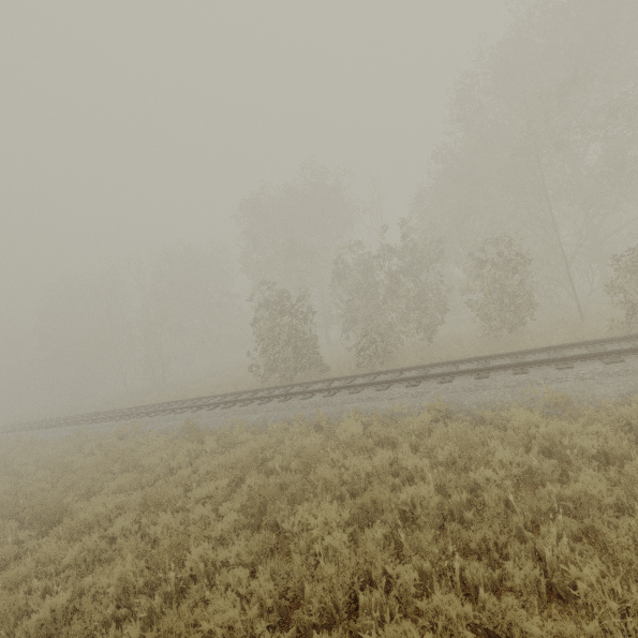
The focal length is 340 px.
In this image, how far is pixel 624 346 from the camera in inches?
370

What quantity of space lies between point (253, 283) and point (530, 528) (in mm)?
30917

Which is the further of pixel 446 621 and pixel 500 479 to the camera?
pixel 500 479

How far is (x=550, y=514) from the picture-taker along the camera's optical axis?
171 inches

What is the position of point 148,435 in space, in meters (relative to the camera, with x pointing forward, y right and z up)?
(13.65, -6.73, -4.60)

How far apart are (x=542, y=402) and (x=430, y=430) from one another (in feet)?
7.94

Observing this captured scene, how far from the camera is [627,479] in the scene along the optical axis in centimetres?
454

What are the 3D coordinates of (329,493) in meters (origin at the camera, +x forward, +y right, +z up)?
(6.38, 0.20, -3.21)

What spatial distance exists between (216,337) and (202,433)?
3099 cm

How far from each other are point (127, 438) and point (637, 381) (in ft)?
57.2

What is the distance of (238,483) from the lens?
27.2 ft

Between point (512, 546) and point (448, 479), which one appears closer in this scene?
point (512, 546)

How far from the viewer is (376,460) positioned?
636cm

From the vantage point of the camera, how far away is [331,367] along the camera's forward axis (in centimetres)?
2008

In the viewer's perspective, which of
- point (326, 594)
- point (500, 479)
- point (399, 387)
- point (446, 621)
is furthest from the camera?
point (399, 387)

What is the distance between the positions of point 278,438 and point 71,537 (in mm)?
4799

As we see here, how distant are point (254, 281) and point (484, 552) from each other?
31064 mm

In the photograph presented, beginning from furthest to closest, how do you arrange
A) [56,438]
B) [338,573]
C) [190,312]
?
1. [190,312]
2. [56,438]
3. [338,573]

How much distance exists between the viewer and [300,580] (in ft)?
14.7

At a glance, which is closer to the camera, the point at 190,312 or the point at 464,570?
the point at 464,570

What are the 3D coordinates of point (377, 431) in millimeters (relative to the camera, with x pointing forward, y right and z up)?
(8658, 1478, -2809)
